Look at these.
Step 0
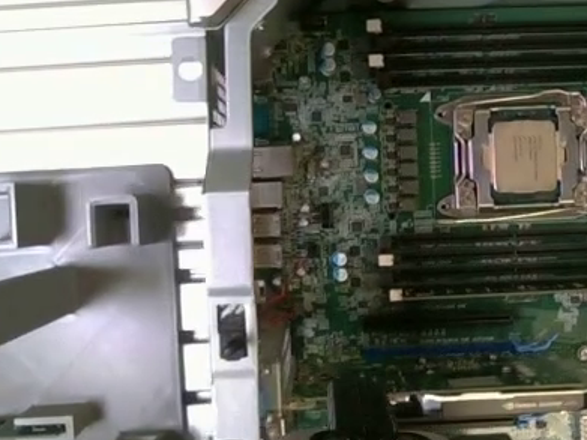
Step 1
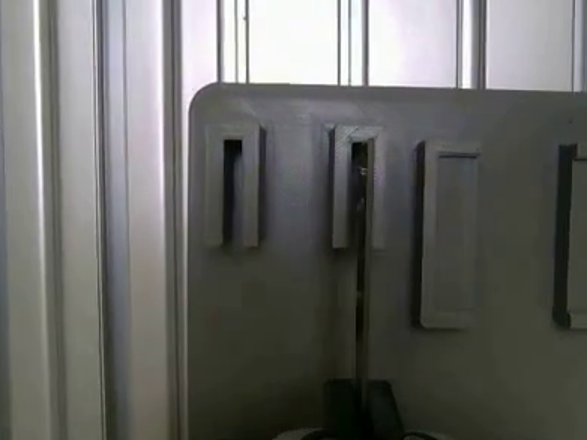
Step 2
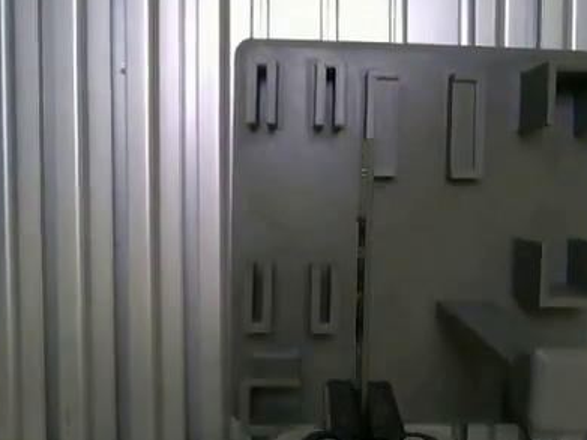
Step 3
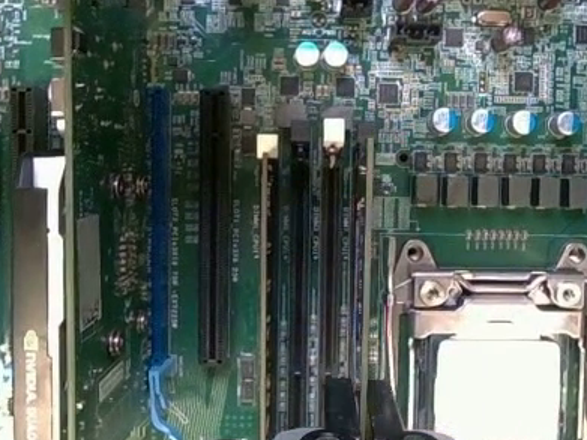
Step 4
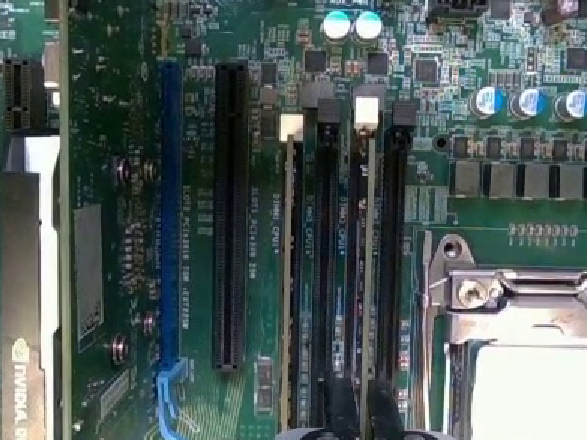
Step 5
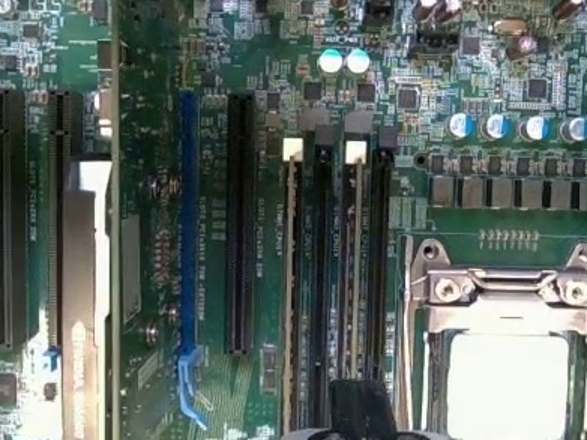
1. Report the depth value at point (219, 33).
20.7 cm.
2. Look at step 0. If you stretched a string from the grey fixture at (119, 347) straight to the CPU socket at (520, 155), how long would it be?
27.4 cm.
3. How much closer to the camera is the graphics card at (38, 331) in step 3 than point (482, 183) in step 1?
5.5 cm.
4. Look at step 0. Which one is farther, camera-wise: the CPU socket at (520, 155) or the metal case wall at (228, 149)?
The CPU socket.
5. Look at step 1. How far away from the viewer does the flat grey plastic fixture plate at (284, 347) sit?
19.1 cm.
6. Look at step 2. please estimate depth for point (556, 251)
33.5 cm.
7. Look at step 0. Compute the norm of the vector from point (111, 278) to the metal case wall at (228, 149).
19.0 cm.
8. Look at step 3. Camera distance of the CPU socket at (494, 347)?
19.5 cm.
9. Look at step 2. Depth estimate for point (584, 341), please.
34.0 cm.
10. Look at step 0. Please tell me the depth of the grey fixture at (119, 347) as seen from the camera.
37.8 cm.
